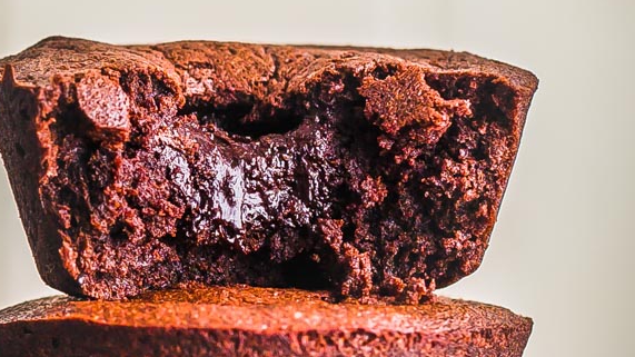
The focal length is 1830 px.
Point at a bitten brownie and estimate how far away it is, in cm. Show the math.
Location: (255, 161)
Edges: (6, 157), (508, 166)
Size in the image = √((508 - 6)² + (166 - 157)²) = 502 px
Real size ≈ 6.6 cm
Distance = focal length · real size / size in the image = 1830 · 6.6 / 502 = 24.1 cm
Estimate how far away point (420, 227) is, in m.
0.243
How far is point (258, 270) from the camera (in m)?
0.246
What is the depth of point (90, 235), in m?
0.233
